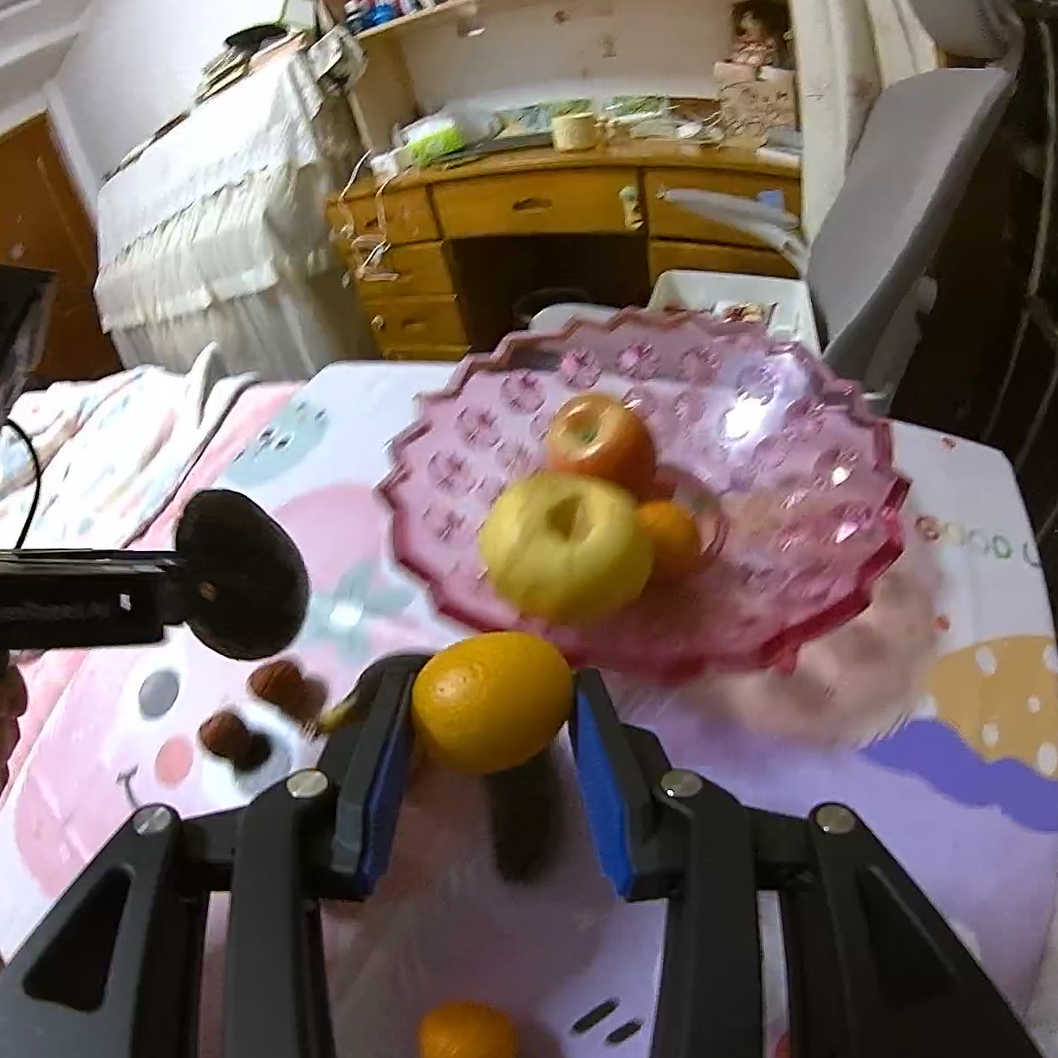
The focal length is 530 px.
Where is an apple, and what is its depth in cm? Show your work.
Pixel: (600, 444)
Opposite edges: (550, 422), (656, 457)
Span in pixels = √((656 − 550)² + (457 − 422)²) = 112 px
True span ≈ 6.5 cm
Distance = focal length × true span ÷ span in pixels = 530 × 6.5 ÷ 112 = 30.8 cm
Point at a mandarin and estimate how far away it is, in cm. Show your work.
Pixel: (667, 538)
Opposite edges: (665, 499), (679, 580)
Span in pixels = √((679 − 665)² + (580 − 499)²) = 82 px
True span ≈ 4.1 cm
Distance = focal length × true span ÷ span in pixels = 530 × 4.1 ÷ 82 = 26.5 cm
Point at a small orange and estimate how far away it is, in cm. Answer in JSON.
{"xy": [493, 700], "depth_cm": 10.3}
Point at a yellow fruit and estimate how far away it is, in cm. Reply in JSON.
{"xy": [564, 546], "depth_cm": 21.1}
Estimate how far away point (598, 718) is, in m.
0.098
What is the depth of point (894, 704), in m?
0.200
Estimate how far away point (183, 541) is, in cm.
17.2
